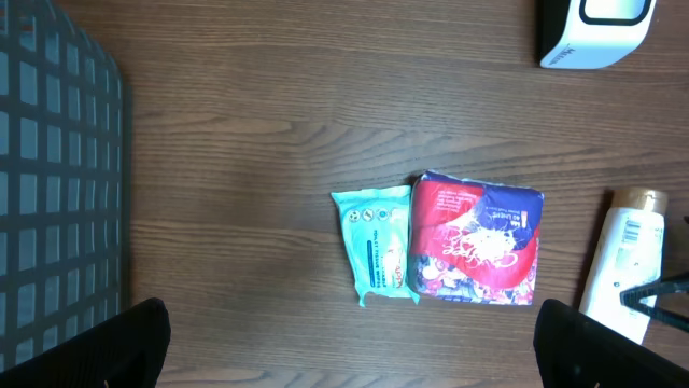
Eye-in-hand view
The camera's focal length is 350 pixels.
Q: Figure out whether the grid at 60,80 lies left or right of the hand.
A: Hmm, left.
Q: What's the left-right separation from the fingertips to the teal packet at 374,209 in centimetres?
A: Roughly 3.0 centimeters right for the teal packet at 374,209.
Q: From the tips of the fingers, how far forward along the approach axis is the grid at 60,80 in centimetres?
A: About 19.9 centimeters along the axis.
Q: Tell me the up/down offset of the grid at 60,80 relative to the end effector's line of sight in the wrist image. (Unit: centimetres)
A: Should be 3.6 centimeters up.
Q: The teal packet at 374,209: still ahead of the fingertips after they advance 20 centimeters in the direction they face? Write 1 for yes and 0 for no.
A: 1
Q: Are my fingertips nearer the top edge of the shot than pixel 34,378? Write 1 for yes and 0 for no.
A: 1.
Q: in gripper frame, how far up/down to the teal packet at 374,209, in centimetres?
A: The gripper's vertical error to the teal packet at 374,209, expressed in its own frame, is 10.7 centimeters down.
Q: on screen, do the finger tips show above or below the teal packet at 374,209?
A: In the picture, the finger tips are below the teal packet at 374,209.
